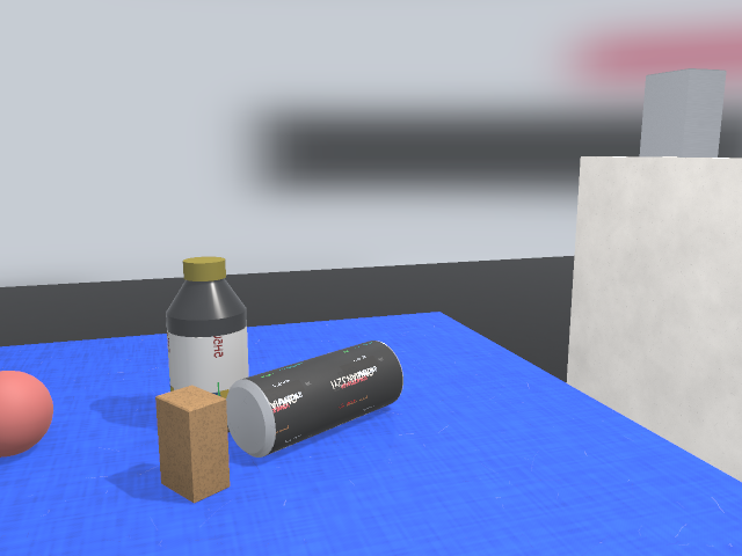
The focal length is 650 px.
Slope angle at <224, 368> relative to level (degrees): 90
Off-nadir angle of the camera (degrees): 79
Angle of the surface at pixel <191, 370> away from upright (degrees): 0
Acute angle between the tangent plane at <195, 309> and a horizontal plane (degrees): 57
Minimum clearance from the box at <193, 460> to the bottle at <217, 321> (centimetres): 5.1
